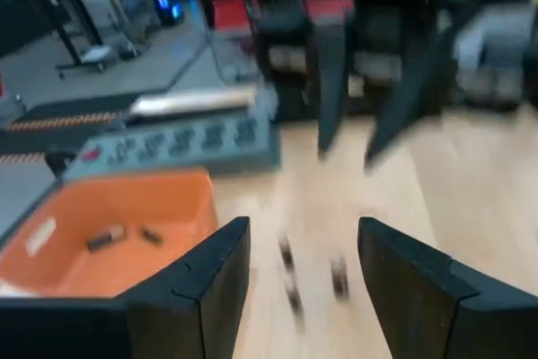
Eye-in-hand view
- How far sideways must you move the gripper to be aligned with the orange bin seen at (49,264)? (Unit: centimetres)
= 26.7 left
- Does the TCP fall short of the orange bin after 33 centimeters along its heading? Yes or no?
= no
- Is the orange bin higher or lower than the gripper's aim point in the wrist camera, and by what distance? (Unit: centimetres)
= 16.4 down
